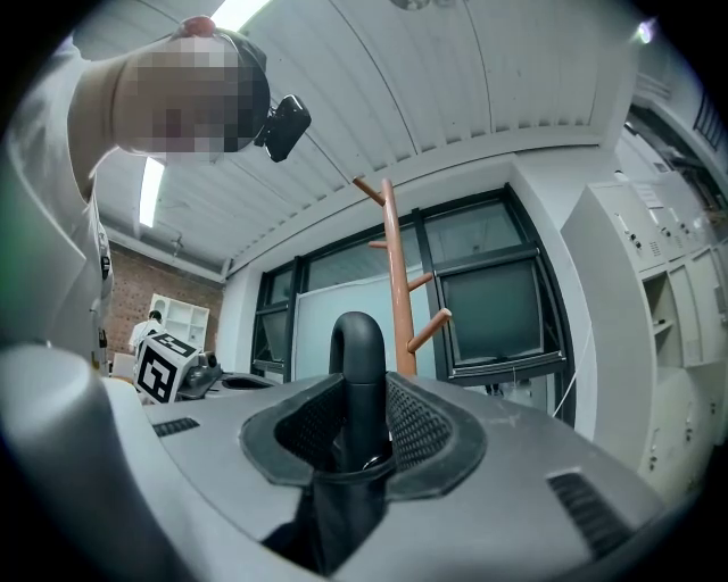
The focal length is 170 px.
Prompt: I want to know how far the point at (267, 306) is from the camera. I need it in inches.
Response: ~94.9 inches

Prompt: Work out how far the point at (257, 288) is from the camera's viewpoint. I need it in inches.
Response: ~104.2 inches

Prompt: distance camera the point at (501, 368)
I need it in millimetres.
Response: ~923 millimetres

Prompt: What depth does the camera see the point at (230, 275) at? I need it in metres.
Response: ~2.999 metres

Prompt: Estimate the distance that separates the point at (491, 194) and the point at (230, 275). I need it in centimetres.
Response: ~441.8 centimetres

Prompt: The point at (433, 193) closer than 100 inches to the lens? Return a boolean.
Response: true

